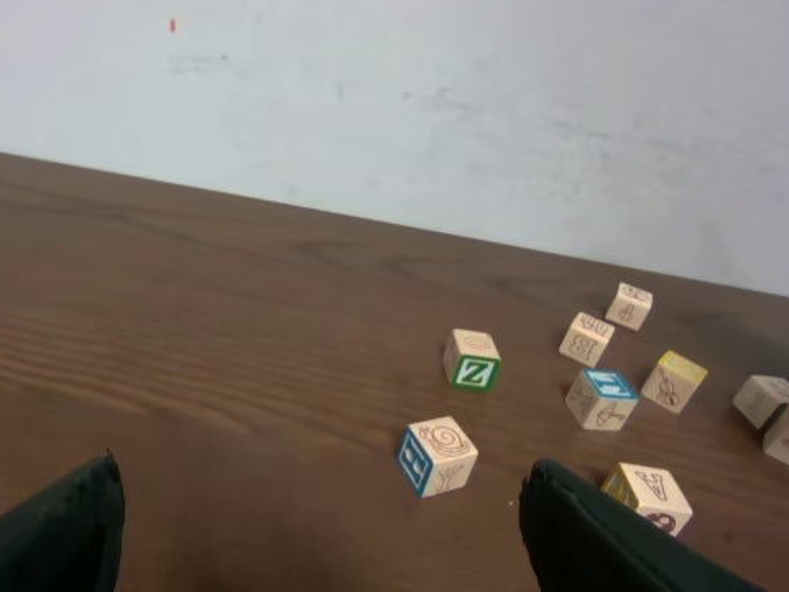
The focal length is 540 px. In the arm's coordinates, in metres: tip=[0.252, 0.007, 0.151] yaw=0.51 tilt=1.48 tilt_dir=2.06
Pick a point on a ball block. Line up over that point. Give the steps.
Ball block: pixel (589, 336)
Going straight down, the gripper lands: below the image
Gap right in the image ≈ 0.236 m
Gap up in the image ≈ 0.278 m
Image right, in the arm's axes = (cos(yaw), sin(yaw)) = (cos(0.51), sin(0.51)) = (0.873, 0.488)
Image up, in the arm's axes = (-sin(yaw), cos(yaw)) = (-0.488, 0.873)
Move = gap right × image right + gap up × image up = 0.236 × (0.873, 0.488) + 0.278 × (-0.488, 0.873) = (0.070, 0.358) m
Target = tip + move = (0.252, 0.007) + (0.070, 0.358) = (0.322, 0.365) m
Length of the move = √(0.070² + 0.358²) = 0.365 m
Already lined up (within 0.02 m)? 0.365 ≥ 0.02, so no
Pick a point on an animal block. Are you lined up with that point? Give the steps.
Animal block: pixel (472, 354)
Going straight down, the gripper lands: below the image
Gap right in the image ≈ 0.127 m
Gap up in the image ≈ 0.229 m
Image right, in the arm's axes = (cos(yaw), sin(yaw)) = (cos(0.51), sin(0.51)) = (0.873, 0.488)
Image up, in the arm's axes = (-sin(yaw), cos(yaw)) = (-0.488, 0.873)
Move = gap right × image right + gap up × image up = 0.127 × (0.873, 0.488) + 0.229 × (-0.488, 0.873) = (-0.001, 0.262) m
Target = tip + move = (0.252, 0.007) + (-0.001, 0.262) = (0.251, 0.269) m
Length of the move = √((-0.001)² + 0.262²) = 0.262 m
Lined up (within 0.02 m)? 0.262 ≥ 0.02, so no
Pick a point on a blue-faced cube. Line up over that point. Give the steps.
Blue-faced cube: pixel (604, 397)
Going straight down, the gripper lands: below the image
Gap right in the image ≈ 0.211 m
Gap up in the image ≈ 0.201 m
Image right, in the arm's axes = (cos(yaw), sin(yaw)) = (cos(0.51), sin(0.51)) = (0.873, 0.488)
Image up, in the arm's axes = (-sin(yaw), cos(yaw)) = (-0.488, 0.873)
Move = gap right × image right + gap up × image up = 0.211 × (0.873, 0.488) + 0.201 × (-0.488, 0.873) = (0.086, 0.278) m
Target = tip + move = (0.252, 0.007) + (0.086, 0.278) = (0.338, 0.285) m
Length of the move = √(0.086² + 0.278²) = 0.291 m
Already lined up (within 0.02 m)? 0.291 ≥ 0.02, so no
